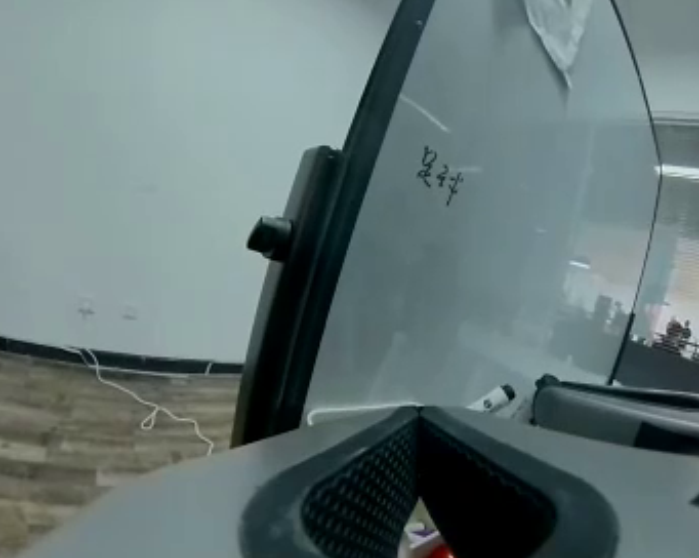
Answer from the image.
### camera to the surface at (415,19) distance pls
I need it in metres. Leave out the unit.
0.169

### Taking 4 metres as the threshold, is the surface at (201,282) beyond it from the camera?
No

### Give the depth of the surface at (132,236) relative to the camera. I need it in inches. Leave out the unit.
63.3

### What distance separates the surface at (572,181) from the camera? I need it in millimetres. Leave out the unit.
338

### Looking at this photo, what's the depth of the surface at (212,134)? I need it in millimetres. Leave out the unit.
1635

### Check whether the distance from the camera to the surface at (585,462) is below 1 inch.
No

